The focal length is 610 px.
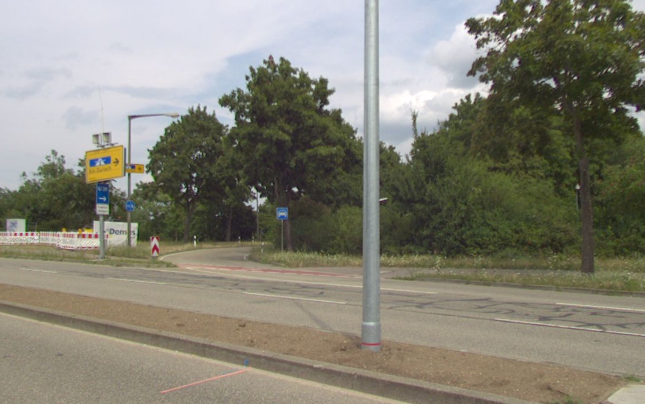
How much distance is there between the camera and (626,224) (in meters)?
24.4

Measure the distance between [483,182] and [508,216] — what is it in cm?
249

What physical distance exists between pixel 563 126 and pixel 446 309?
1076 centimetres

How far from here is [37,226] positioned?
240ft

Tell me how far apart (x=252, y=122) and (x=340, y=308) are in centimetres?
2406

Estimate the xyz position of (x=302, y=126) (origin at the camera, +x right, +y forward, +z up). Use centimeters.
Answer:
(-120, 3663, 443)

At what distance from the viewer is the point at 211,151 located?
59641 millimetres

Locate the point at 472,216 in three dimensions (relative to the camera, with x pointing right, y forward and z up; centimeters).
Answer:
(669, 2731, -64)

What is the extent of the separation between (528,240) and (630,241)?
149 inches

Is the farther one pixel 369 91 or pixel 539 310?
pixel 539 310

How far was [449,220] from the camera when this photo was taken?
27.8 metres

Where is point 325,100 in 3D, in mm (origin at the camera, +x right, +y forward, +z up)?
(152, 38340, 6218)

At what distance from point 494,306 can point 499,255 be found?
15.1 m

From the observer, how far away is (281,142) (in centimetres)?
3265

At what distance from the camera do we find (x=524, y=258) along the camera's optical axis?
84.6ft

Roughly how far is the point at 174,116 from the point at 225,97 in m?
3.11

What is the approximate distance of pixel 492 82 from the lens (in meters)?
18.2

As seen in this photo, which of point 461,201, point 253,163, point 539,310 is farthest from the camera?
point 253,163

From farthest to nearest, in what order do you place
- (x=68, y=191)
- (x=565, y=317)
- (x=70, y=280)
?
(x=68, y=191)
(x=70, y=280)
(x=565, y=317)

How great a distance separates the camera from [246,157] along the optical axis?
123 ft

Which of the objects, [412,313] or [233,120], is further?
[233,120]

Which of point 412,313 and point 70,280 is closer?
point 412,313

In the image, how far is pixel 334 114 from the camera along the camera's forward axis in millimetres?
36797
